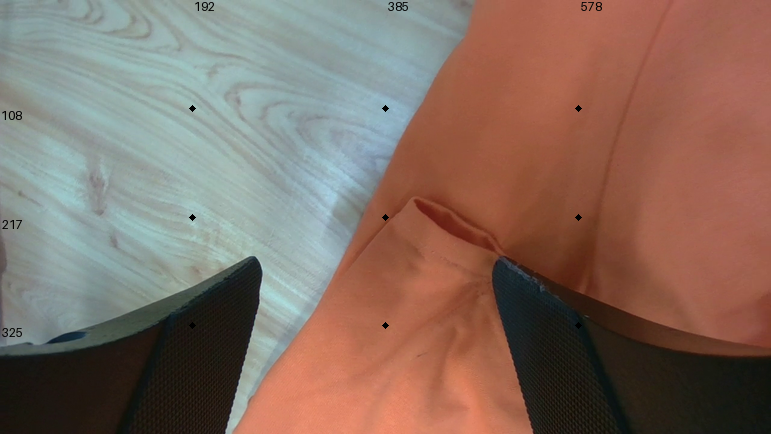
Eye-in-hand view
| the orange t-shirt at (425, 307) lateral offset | Right 19 mm. |
